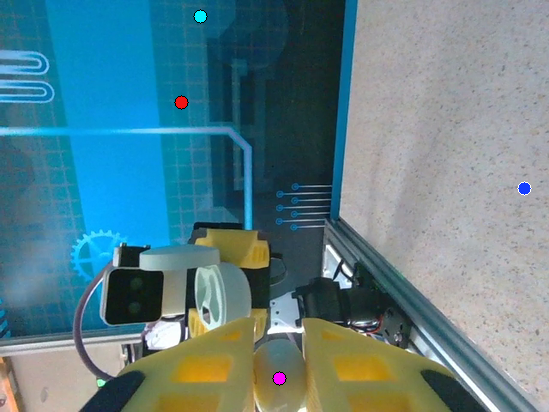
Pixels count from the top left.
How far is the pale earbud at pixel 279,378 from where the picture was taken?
8.6 centimeters
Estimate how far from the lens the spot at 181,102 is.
74.0 centimeters
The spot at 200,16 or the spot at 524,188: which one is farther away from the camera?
the spot at 200,16
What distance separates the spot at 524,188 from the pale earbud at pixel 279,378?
33.4 centimeters
